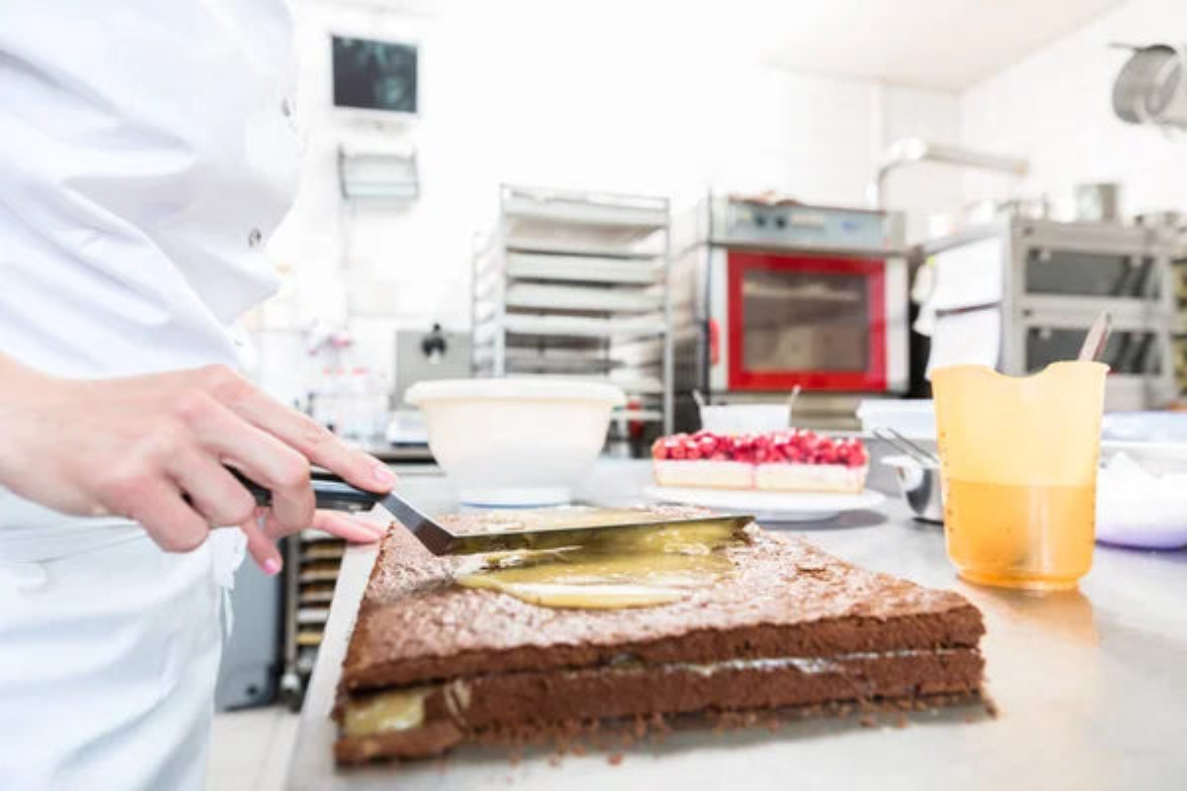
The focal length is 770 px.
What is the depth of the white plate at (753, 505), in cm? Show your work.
Edge pixels: (648, 497), (885, 502)
True size: about 32.0 cm
Size in the image = sqrt((885 - 648)^2 + (502 - 497)^2) = 237 px
Distance from the camera = focal length * true size / size in the image = 770 * 32.0 / 237 = 104.0 cm
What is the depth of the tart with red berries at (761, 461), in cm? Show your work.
Edge pixels: (652, 455), (868, 463)
True size: about 31.5 cm
Size in the image = sqrt((868 - 652)^2 + (463 - 455)^2) = 216 px
Distance from the camera = focal length * true size / size in the image = 770 * 31.5 / 216 = 112.3 cm
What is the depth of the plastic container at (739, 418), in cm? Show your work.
Edge pixels: (700, 418), (791, 416)
True size: about 17.1 cm
Size in the image = sqrt((791 - 700)^2 + (418 - 416)^2) = 91 px
Distance from the camera = focal length * true size / size in the image = 770 * 17.1 / 91 = 144.7 cm
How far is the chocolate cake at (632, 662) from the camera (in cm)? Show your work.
Edge pixels: (339, 675), (982, 614)
True size: about 35.0 cm
Size in the image = sqrt((982 - 339)^2 + (675 - 614)^2) = 646 px
Distance from the camera = focal length * true size / size in the image = 770 * 35.0 / 646 = 41.7 cm
